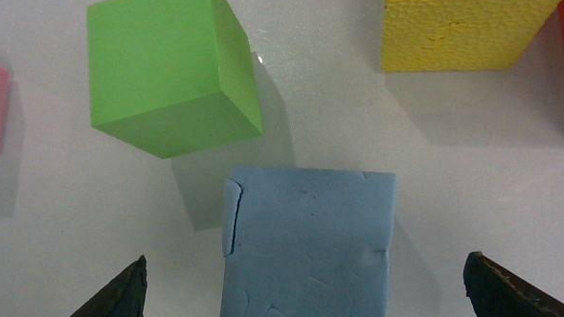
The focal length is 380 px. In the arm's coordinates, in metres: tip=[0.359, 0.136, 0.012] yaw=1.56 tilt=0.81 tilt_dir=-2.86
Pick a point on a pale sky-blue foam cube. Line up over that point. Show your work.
Pale sky-blue foam cube: at (307, 262)
Where the gripper would land: (304, 267)
Offset right in the picture ≈ 0.001 m
Offset up in the picture ≈ 0.002 m
Picture right, in the arm's axes = (cos(yaw), sin(yaw)) = (cos(1.56), sin(1.56)) = (0.011, 1.000)
Picture up, in the arm's axes = (-sin(yaw), cos(yaw)) = (-1.000, 0.011)
Move = offset right × picture right + offset up × picture up = 0.001 × (0.011, 1.000) + 0.002 × (-1.000, 0.011) = (-0.002, 0.001) m
Target = tip + move = (0.359, 0.136) + (-0.002, 0.001) = (0.357, 0.137) m
Length of the move = √((-0.002)² + 0.001²) = 0.002 m
Lined up to begin with (within 0.02 m)? 0.002 < 0.02, so yes
